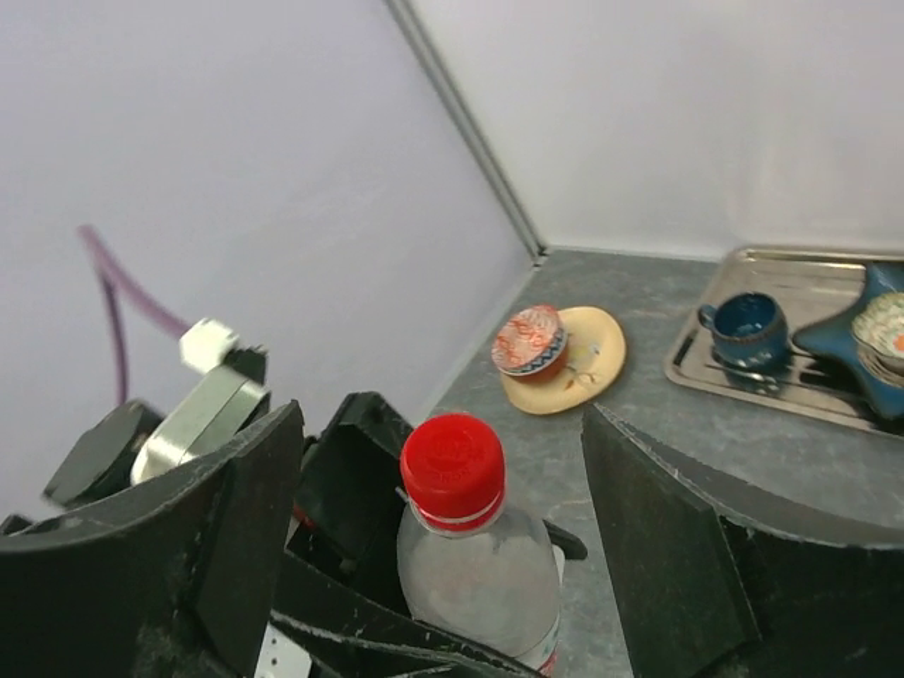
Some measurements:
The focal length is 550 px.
Question: Which has the shorter real-world length, the bottle or the red cap near [454, 462]?
Answer: the red cap

Question: Toward the red cap near [454, 462], does the bottle need to move up or down in the image?
Answer: up

